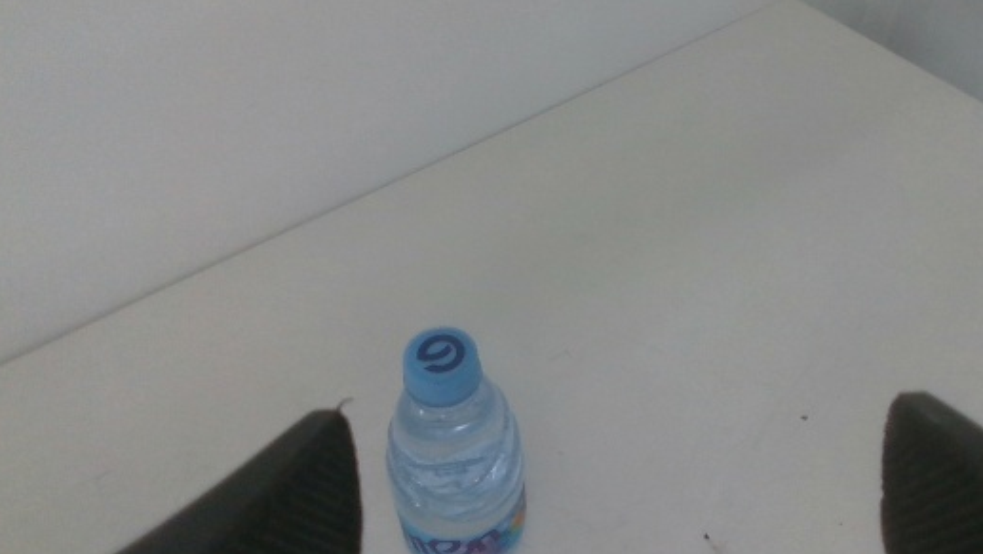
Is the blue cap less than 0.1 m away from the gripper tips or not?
no
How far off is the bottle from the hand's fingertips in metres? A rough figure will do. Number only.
0.26
